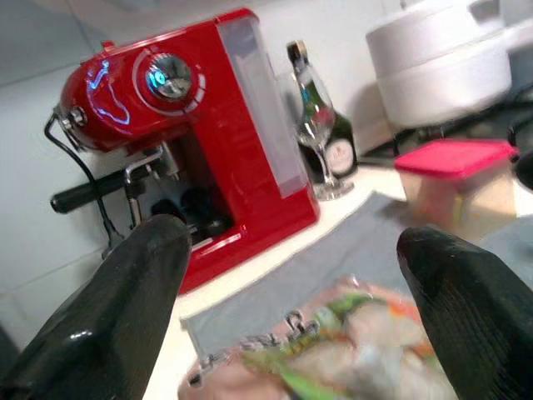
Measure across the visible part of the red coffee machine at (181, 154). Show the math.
Actual size ≈ 27.9 cm
Opposite edges: (83, 188), (288, 119)
Size in pixels = √((288 − 83)² + (188 − 119)²) = 216 px
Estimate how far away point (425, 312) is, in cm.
8.6
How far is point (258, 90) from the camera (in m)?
0.401
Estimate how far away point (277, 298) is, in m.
0.308
